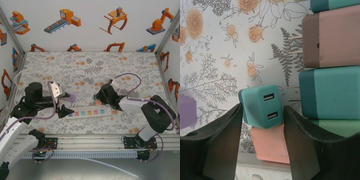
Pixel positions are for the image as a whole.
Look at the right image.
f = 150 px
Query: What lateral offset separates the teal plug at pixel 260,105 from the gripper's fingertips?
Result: Left: 0.2 cm
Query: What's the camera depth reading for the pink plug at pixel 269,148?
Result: Approx. 15.2 cm
